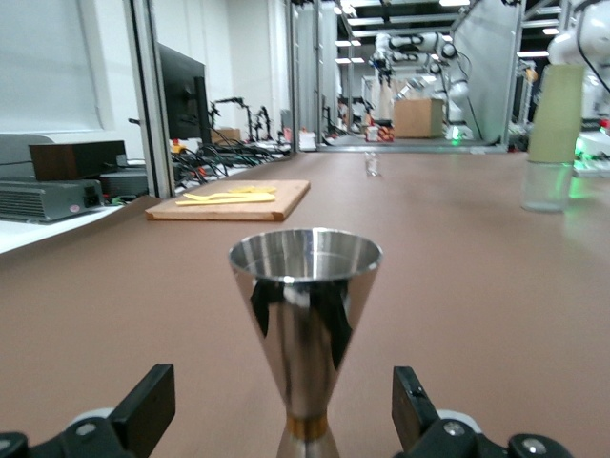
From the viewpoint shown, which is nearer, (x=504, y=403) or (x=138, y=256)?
(x=504, y=403)

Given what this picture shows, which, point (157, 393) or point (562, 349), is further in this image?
point (562, 349)

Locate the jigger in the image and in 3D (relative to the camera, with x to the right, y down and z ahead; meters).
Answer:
[305, 315], at (-0.001, 0.026, 0.115)

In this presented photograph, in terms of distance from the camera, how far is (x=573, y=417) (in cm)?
19.5

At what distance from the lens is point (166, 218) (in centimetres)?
61.8

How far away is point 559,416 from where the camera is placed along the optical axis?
195 mm

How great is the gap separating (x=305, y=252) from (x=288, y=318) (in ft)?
0.138

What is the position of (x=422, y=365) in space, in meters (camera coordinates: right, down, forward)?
(0.074, 0.087, 0.239)

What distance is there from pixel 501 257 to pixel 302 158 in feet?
4.182

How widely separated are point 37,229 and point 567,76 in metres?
0.880

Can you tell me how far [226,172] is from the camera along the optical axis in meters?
1.162

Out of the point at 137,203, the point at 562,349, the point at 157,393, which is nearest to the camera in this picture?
the point at 157,393

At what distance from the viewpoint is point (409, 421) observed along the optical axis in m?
0.122

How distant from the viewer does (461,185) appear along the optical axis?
885mm

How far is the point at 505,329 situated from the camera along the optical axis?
10.97 inches

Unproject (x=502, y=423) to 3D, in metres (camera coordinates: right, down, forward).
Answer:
(0.102, 0.100, 0.192)

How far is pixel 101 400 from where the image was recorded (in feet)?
0.704

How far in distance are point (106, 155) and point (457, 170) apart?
0.984 meters
